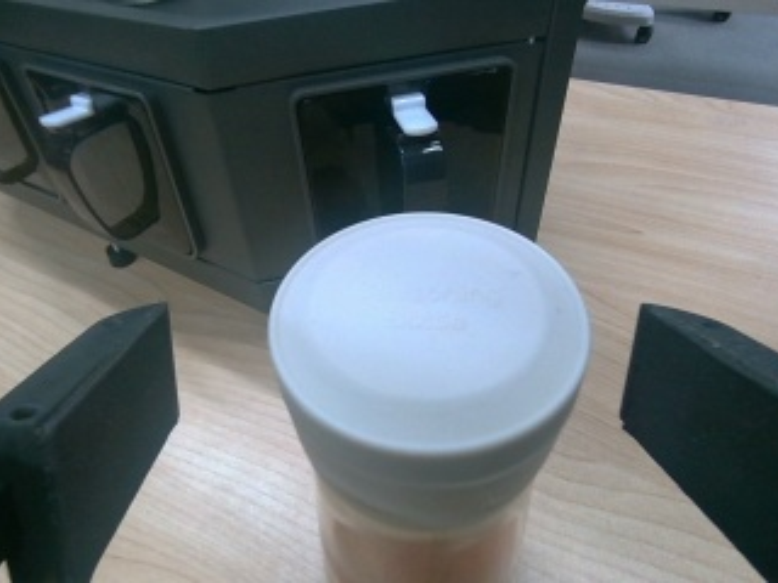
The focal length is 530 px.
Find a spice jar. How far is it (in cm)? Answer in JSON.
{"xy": [429, 402], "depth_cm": 9.4}
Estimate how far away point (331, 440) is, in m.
0.095
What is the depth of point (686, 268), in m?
0.307
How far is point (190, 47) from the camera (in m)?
0.194
